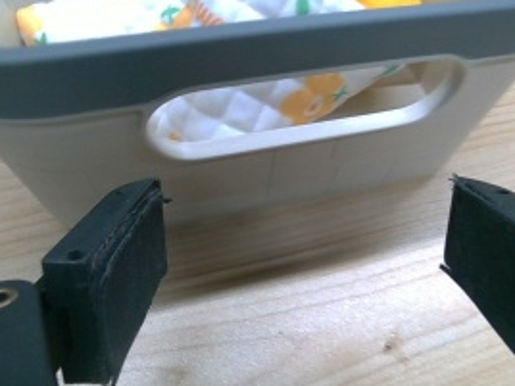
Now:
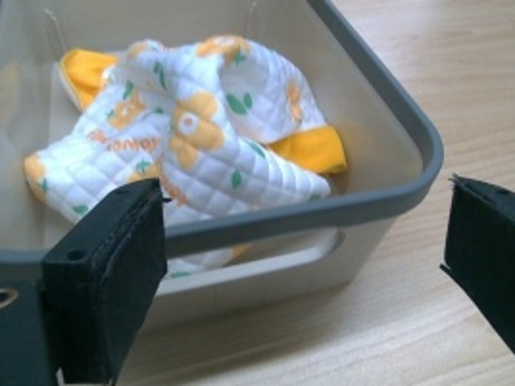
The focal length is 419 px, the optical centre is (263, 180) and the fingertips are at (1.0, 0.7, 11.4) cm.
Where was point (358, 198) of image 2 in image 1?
[496, 5]
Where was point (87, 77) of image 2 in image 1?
out of view
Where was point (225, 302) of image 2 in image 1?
[282, 186]
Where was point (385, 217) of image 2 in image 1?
out of view
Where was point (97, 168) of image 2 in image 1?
[111, 19]
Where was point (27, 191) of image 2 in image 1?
[22, 46]
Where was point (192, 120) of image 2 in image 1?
out of view
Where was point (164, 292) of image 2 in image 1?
[205, 157]
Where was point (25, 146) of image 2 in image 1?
[21, 3]
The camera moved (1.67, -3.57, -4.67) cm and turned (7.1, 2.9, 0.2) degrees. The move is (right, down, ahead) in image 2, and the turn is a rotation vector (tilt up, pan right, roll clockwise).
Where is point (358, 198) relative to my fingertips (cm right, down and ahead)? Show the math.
Same point in image 1: (496, 5)
Lens distortion: small
Without the rotation = (496, 5) rotated by (-7.1, -2.9, -0.2) degrees = (460, 66)
Parallax in y = 66 - 198 = -132 px
Pixels from centre = 66 - 180 = -114 px
Depth = (focal length * move down - pixels from centre * move ahead) / parallax = (419 * (-3.57) - (-114) * (-4.67)) / (-132) = (-1495.83 - 532.38) / (-132) = -2028.21 / (-132) = 15.4 cm
Right of the camera = (x - centre x) * depth / focal length = (358 - 263) * 15.4 / 419 = 3.5 cm
Down from the camera = (y - centre y) * depth / focal length = (198 - 180) * 15.4 / 419 = 0.7 cm
From the fingertips = (right, down, depth) - fingertips = (3.5, 0.7, 15.4) - (1.0, 0.7, 11.4) = (2.5, 0.0, 4.0) cm
Between the fingers? no
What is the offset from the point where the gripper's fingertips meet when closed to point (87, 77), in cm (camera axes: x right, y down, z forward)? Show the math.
Same point in image 1: out of view, so can't triangulate
Depth ≈ 28.8 cm
Right of the camera ≈ -12.2 cm
Down from the camera ≈ -7.2 cm
From the fingertips = (right, down, depth) - fingertips = (-12.2, -7.2, 28.8) - (1.0, 0.7, 11.4) = (-13.2, -7.9, 17.4) cm
Between the fingers? no
